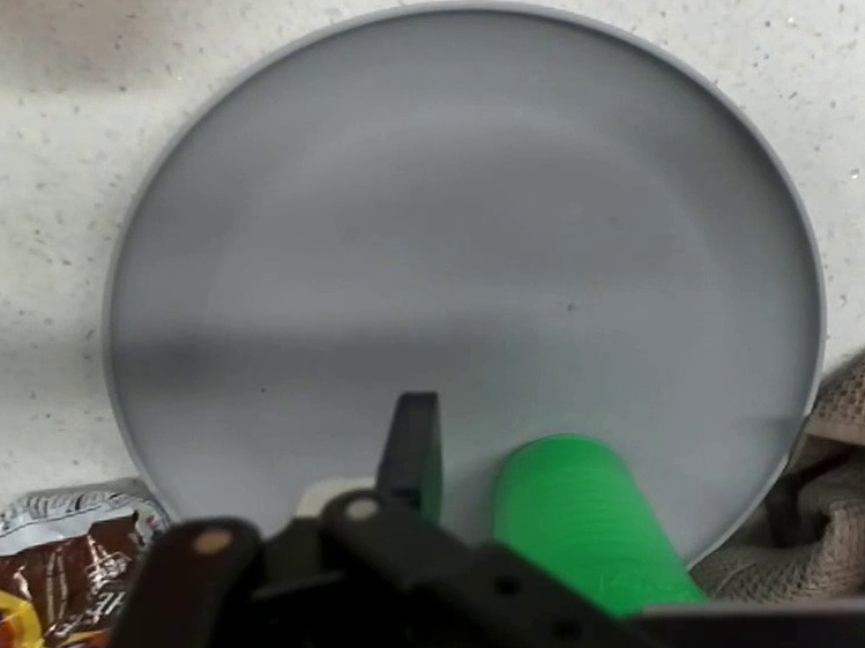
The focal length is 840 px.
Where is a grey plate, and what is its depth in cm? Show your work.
Pixel: (472, 210)
Edge pixels: (119, 253), (821, 295)
Size in pixels = √((821 − 119)² + (295 − 253)²) = 703 px
True size ≈ 25.0 cm
Distance = focal length × true size ÷ size in pixels = 840 × 25.0 ÷ 703 = 29.9 cm
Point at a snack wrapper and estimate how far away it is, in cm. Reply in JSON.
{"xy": [0, 609], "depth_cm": 32.3}
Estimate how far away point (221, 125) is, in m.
0.273
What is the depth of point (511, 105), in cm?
28.4
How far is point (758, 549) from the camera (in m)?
0.352
